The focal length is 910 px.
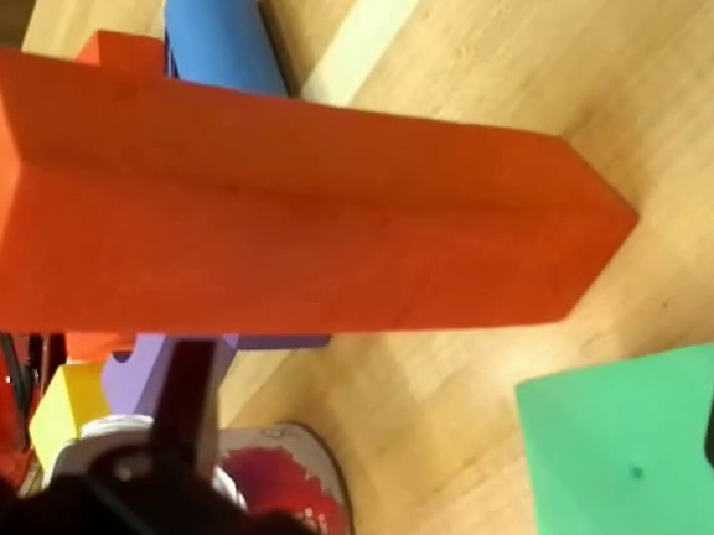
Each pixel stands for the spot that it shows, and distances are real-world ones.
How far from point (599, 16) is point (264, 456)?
0.570ft

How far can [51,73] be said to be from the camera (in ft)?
0.50

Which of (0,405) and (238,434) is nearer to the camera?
(238,434)

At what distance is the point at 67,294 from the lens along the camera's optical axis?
151 mm

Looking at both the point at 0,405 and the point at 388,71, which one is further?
the point at 0,405

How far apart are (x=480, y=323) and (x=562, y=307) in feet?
0.09

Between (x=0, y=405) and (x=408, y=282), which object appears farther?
(x=0, y=405)

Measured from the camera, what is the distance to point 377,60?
309 millimetres

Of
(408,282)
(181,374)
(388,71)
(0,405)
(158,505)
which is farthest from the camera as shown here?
(0,405)

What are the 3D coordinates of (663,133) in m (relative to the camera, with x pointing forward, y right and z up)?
(0.219, 0.072, 0.032)

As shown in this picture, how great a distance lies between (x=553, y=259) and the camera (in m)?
0.21

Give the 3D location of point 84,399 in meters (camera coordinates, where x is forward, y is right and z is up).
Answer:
(0.459, -0.140, -0.068)

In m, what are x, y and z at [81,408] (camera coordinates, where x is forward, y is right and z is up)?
(0.456, -0.141, -0.072)

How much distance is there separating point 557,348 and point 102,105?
141 millimetres

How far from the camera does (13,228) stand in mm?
137

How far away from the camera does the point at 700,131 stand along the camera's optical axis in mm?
211

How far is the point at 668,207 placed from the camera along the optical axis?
0.713ft

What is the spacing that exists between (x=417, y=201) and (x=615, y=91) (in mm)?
81

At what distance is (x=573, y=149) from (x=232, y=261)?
0.365ft

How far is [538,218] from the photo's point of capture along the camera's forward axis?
19.8 centimetres

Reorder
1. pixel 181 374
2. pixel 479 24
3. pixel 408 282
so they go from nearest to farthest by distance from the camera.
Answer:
1. pixel 181 374
2. pixel 408 282
3. pixel 479 24

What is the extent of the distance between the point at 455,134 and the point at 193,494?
12.7cm

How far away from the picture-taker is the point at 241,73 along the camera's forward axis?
1.083 ft
